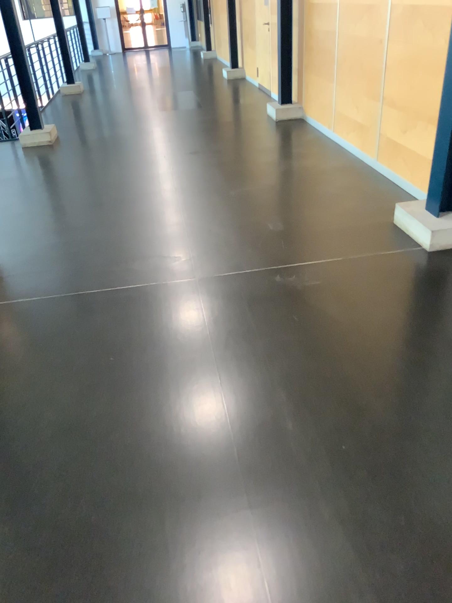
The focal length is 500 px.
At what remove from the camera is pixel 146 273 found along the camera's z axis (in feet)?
10.5

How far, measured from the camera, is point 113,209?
4207 mm

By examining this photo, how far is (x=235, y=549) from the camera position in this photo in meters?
1.55

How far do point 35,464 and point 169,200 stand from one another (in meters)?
2.84

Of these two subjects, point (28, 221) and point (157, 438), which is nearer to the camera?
point (157, 438)

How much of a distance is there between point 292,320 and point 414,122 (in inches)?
83.8

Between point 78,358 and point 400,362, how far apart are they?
5.04 ft

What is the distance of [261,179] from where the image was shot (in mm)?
4633

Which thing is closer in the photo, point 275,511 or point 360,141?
point 275,511

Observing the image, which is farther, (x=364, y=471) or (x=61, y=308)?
(x=61, y=308)

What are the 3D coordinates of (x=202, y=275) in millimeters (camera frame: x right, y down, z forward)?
(-141, -121, 3115)

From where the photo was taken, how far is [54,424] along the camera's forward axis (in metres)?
2.07

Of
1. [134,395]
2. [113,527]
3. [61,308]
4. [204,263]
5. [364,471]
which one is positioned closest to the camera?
[113,527]

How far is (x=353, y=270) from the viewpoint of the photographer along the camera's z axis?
3.04m

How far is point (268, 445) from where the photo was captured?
6.23 ft

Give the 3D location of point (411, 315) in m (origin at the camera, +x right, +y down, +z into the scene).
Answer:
(0.97, 0.11, 2.57)

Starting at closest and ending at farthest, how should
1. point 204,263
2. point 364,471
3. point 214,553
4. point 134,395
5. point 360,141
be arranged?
point 214,553, point 364,471, point 134,395, point 204,263, point 360,141

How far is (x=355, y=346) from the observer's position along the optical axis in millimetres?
2398

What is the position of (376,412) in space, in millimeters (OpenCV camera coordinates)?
(612, 473, 2010)

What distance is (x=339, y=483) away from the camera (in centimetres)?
173

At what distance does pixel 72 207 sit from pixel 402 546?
369cm

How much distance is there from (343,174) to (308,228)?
1.30 m

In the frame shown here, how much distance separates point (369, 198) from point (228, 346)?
224 cm
